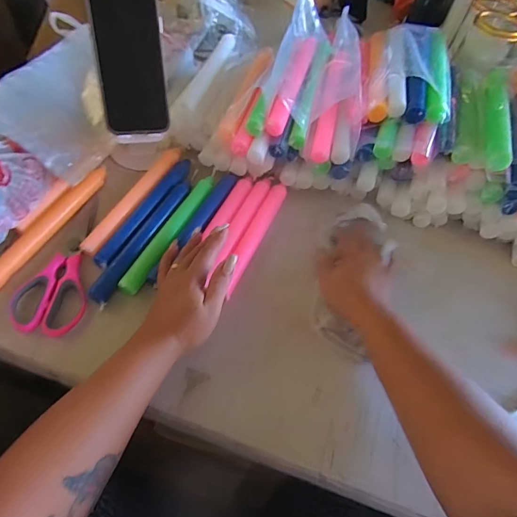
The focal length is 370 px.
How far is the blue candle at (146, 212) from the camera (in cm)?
48.3
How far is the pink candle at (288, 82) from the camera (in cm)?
50.0
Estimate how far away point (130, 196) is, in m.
0.48
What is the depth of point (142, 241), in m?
0.45
